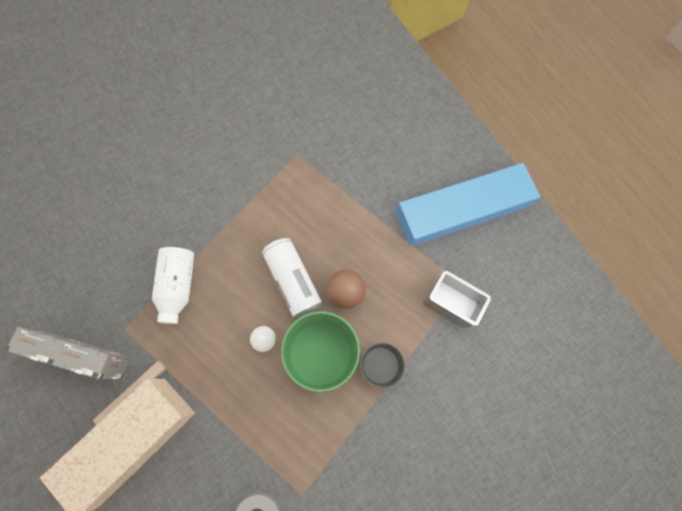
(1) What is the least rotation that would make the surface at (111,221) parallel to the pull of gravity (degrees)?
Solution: 90
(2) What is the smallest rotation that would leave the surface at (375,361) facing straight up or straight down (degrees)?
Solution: 0
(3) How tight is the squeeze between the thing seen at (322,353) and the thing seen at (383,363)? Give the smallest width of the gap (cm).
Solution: 1
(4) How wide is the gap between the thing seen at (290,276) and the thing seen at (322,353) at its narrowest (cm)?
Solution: 1
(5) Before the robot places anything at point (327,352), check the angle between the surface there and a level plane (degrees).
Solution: 0
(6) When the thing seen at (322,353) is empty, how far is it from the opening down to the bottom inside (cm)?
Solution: 8
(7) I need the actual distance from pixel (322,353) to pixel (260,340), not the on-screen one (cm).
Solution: 11
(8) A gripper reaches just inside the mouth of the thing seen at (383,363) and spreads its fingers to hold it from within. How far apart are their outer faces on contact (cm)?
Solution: 7
